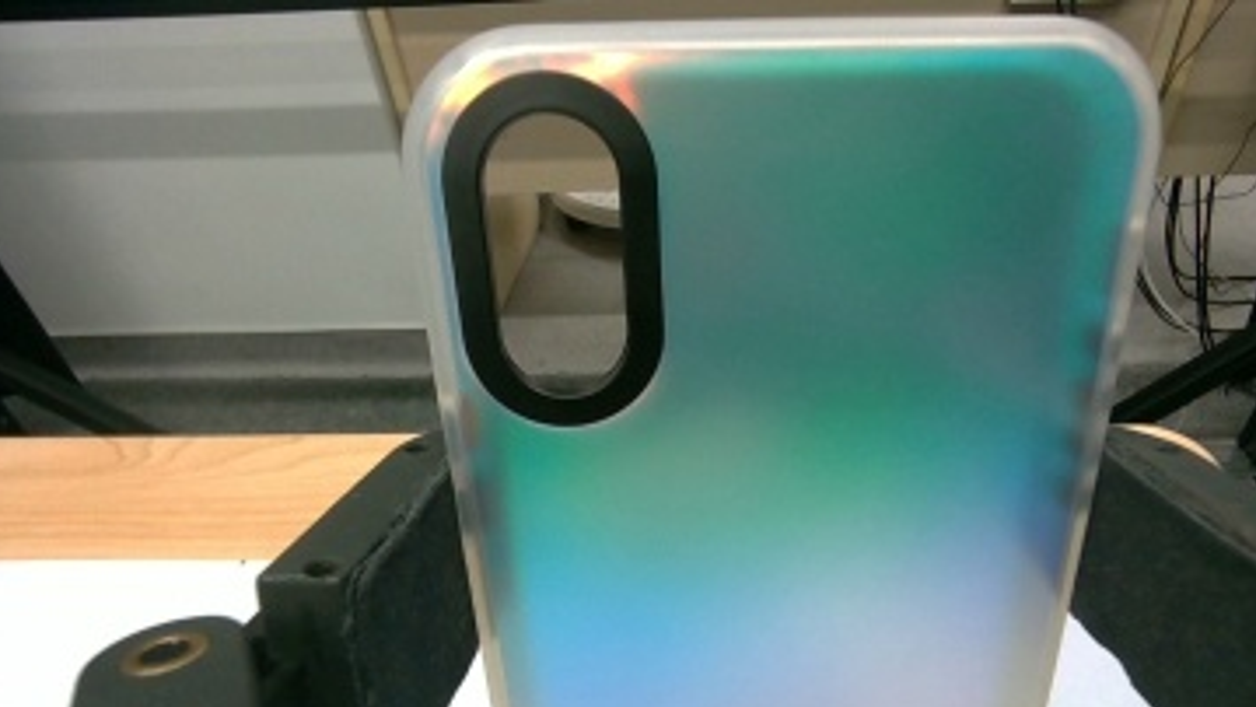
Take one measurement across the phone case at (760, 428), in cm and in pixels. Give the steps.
Physical span ~ 6.5 cm
Endpoints: (446, 428), (1103, 428)
Span in the image = 1103 - 446 = 657 px
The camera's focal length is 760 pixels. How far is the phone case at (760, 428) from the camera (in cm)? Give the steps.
Distance = focal length * physical span / span in the image = 760 * 6.5 / 657 = 7.5 cm
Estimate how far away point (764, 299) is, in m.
0.069
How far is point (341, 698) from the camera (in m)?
0.064
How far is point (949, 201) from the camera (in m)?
0.066
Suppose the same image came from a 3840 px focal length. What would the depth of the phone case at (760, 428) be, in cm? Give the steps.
Distance = focal length * physical span / span in the image = 3840 * 6.5 / 657 = 38.0 cm
